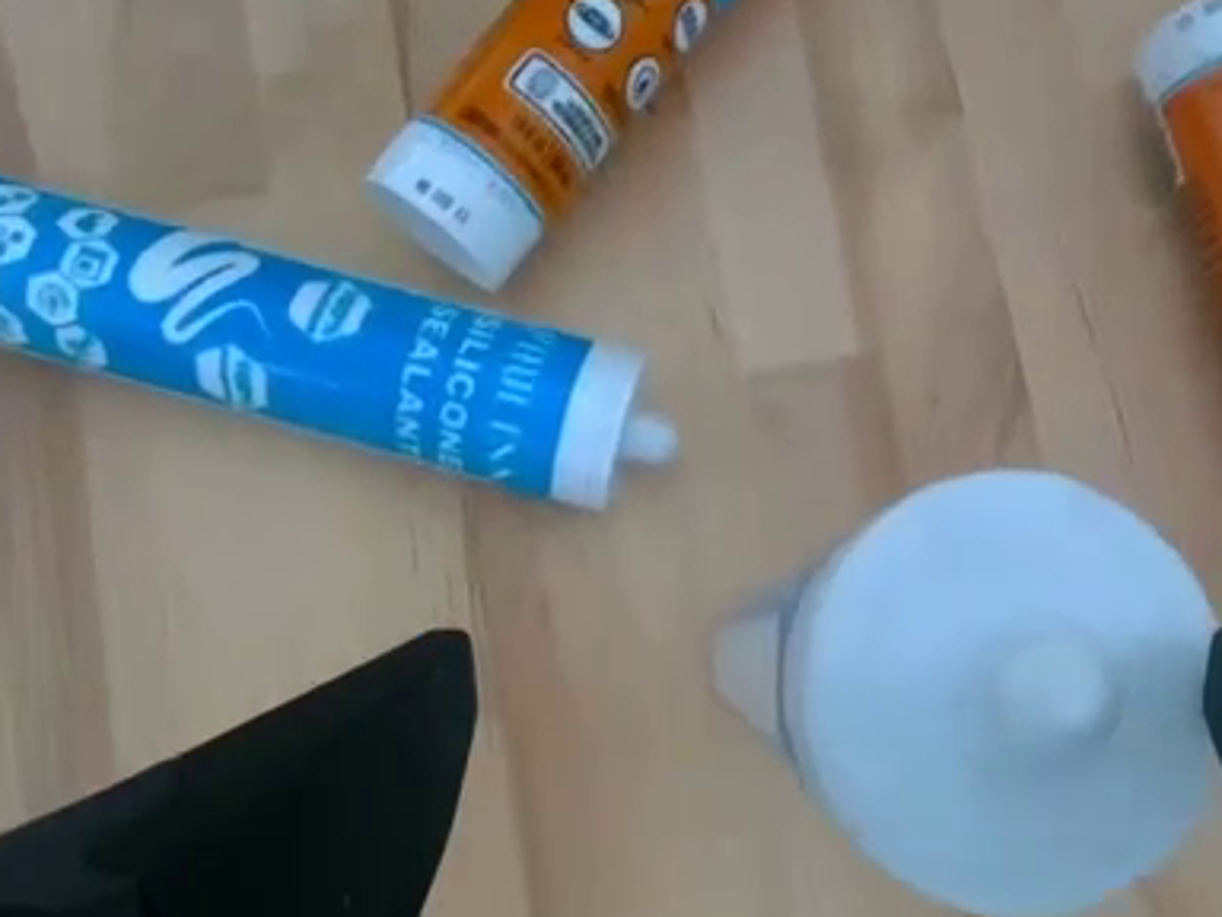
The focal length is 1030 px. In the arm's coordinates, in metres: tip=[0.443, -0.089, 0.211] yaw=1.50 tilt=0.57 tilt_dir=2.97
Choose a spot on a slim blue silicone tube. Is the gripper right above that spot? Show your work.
Slim blue silicone tube: at (128, 297)
Going straight down, the gripper lands at: (848, 684)
Error right in the image: about -0.169 m
Error up in the image: about 0.107 m
Image right, in the arm's axes = (cos(yaw), sin(yaw)) = (cos(1.50), sin(1.50)) = (0.071, 0.997)
Image up, in the arm's axes = (-sin(yaw), cos(yaw)) = (-0.997, 0.071)
Move = error right * image right + error up * image up = -0.169 * (0.071, 0.997) + 0.107 * (-0.997, 0.071) = (-0.119, -0.161) m
Goal = tip + move = (0.443, -0.089) + (-0.119, -0.161) = (0.324, -0.250) m
Distance to move = sqrt((-0.119)^2 + (-0.161)^2) = 0.200 m
Lined up (within 0.02 m)? 0.200 >= 0.02, so no
